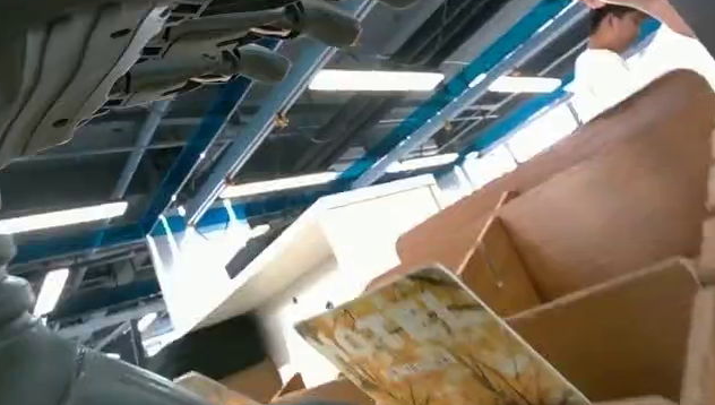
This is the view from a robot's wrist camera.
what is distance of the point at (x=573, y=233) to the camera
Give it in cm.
21 centimetres.
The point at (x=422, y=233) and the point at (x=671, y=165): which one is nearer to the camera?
The point at (x=671, y=165).
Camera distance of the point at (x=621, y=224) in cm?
20 centimetres.
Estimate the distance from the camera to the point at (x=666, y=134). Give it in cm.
19 centimetres.
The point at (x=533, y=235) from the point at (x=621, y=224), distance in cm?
4 centimetres.
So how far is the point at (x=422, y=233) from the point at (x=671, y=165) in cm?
14 centimetres.
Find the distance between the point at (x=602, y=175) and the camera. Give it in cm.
21 centimetres.
